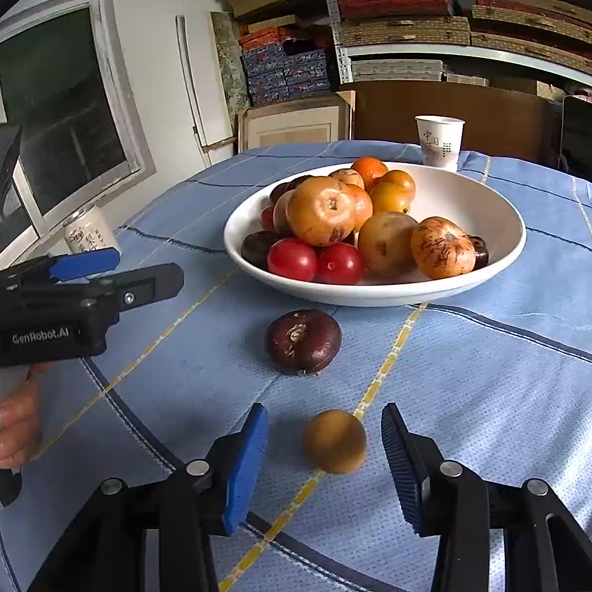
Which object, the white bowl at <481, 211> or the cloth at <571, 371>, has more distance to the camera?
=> The white bowl
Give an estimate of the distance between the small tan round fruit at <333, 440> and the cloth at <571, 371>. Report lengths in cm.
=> 15 centimetres
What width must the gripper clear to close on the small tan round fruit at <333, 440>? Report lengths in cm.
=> 3 centimetres
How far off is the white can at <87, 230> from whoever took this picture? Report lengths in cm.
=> 27 centimetres
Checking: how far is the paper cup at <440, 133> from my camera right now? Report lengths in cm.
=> 33 centimetres
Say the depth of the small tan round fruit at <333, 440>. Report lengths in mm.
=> 120 millimetres
